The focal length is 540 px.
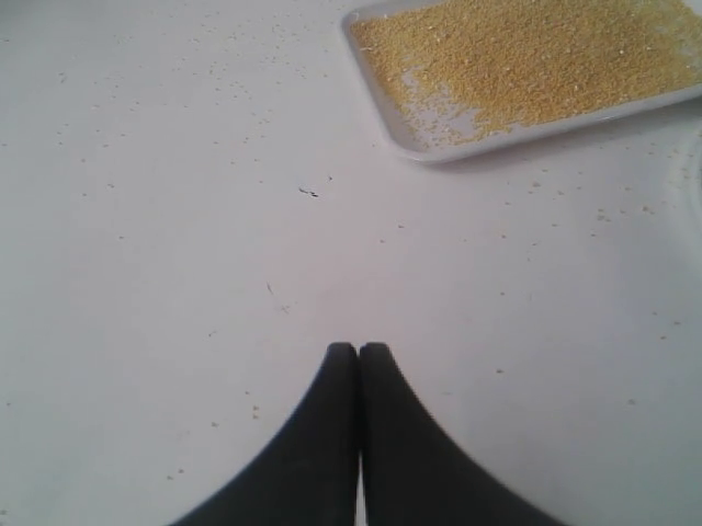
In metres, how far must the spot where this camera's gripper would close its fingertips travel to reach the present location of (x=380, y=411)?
0.033

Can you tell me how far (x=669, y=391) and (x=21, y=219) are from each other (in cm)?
34.9

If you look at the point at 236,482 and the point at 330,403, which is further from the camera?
the point at 330,403

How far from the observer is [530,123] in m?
0.327

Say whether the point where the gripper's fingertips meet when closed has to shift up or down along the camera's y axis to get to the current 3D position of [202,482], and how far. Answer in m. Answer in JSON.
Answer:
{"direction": "down", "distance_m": 0.064}

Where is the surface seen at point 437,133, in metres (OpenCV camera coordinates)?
(0.054, -0.065, 0.332)

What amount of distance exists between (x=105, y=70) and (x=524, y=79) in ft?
1.049

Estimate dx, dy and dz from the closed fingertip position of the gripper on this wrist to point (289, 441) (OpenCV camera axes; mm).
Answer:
(-10, -3, -41)

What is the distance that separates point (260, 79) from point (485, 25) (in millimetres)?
168

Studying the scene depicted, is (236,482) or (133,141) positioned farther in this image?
(133,141)

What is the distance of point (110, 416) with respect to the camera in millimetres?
236

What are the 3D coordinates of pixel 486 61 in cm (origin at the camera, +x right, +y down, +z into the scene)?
(9.2, -11.9, 36.6)

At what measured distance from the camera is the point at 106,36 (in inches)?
18.55

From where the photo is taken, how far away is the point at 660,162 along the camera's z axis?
298mm

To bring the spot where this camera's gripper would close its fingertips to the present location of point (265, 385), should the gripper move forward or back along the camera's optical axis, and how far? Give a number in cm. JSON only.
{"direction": "forward", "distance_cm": 11.8}

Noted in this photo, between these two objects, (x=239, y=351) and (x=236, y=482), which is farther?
(x=239, y=351)

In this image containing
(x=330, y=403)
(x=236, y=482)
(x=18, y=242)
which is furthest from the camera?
(x=18, y=242)

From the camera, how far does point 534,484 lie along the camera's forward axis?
0.200 meters

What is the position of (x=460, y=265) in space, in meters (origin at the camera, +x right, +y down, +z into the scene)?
(0.055, 0.014, 0.267)

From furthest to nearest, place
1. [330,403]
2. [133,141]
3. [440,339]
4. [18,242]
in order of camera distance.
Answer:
1. [133,141]
2. [18,242]
3. [440,339]
4. [330,403]

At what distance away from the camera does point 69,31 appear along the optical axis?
19.13 inches

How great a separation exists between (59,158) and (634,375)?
14.07 inches

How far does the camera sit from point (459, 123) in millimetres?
335

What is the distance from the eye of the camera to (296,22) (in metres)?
0.448

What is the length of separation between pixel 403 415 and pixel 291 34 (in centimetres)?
40.5

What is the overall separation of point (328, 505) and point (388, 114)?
30.8 centimetres

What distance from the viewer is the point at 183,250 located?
0.970ft
